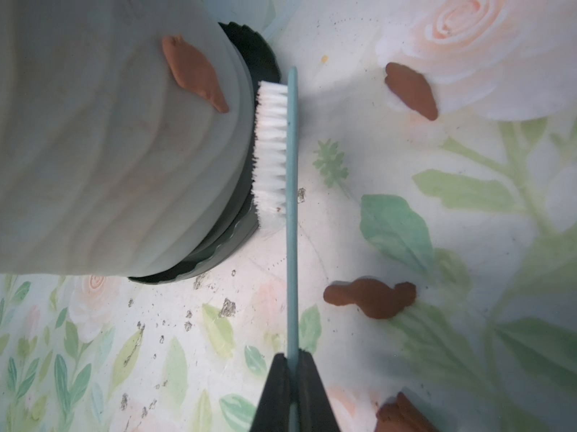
Estimate the distance between the camera and the spot at 337,322.
about 14.3 centimetres
Is it the spot at 279,347 or the spot at 146,33 that's farther from the camera?
the spot at 279,347
Now determine: the spot at 207,75 or the spot at 342,16, which is farther from the camera?
the spot at 342,16
Estimate the camera's range to the spot at 383,334.
about 13.1 centimetres
What distance separates the spot at 146,33 from the spot at 383,334?
about 17.7 centimetres
Tell me the distance between the camera and the spot at 517,58.
about 13.7 centimetres
